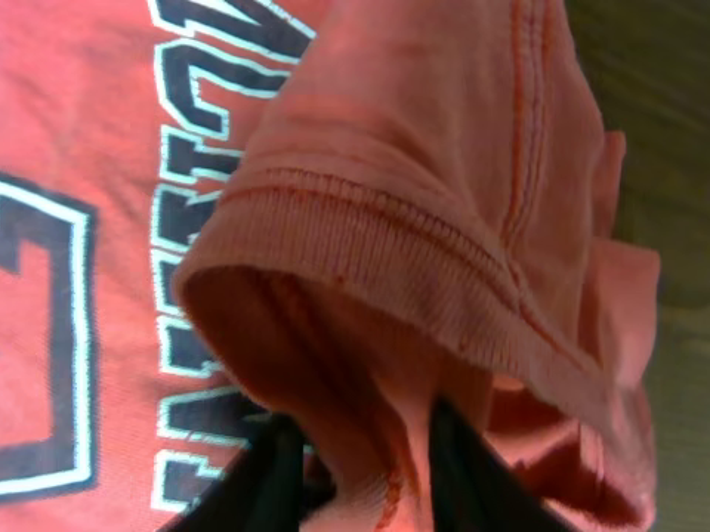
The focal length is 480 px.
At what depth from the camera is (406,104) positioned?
79 mm

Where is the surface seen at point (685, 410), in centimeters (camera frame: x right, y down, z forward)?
(15.4, 6.7, 22.0)

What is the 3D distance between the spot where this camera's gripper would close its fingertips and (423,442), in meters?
0.01

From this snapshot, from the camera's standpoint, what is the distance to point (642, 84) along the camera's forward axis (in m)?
0.17

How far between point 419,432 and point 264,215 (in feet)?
0.17

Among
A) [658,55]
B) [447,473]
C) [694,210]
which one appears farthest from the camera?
[694,210]

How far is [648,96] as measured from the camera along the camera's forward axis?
0.17 m

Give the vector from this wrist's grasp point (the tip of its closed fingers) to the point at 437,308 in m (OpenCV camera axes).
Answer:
(0.012, -0.028, -0.018)

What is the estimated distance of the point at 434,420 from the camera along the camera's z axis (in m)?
0.09

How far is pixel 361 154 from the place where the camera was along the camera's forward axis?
0.07 meters

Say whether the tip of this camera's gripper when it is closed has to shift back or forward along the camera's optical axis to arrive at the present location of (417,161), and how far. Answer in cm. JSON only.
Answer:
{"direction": "back", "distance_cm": 1.7}

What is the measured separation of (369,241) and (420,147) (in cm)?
1.9

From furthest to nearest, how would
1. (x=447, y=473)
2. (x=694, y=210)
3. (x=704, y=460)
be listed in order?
1. (x=704, y=460)
2. (x=694, y=210)
3. (x=447, y=473)

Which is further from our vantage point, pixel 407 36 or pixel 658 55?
pixel 658 55

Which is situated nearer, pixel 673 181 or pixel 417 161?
pixel 417 161

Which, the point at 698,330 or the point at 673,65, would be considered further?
the point at 698,330

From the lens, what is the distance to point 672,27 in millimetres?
169

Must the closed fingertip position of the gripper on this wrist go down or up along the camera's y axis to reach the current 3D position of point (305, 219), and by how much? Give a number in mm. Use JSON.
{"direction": "up", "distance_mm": 41}

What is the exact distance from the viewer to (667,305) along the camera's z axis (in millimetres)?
201

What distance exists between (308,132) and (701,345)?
21.9 centimetres

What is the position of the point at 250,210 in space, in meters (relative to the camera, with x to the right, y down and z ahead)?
(-0.016, -0.009, 0.075)

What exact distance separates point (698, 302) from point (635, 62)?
107 mm

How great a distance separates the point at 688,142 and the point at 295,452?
0.19 meters

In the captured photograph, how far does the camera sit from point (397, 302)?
74mm

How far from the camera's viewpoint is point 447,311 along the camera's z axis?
0.08 metres

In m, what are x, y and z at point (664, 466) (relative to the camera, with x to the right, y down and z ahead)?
(0.149, 0.096, 0.226)
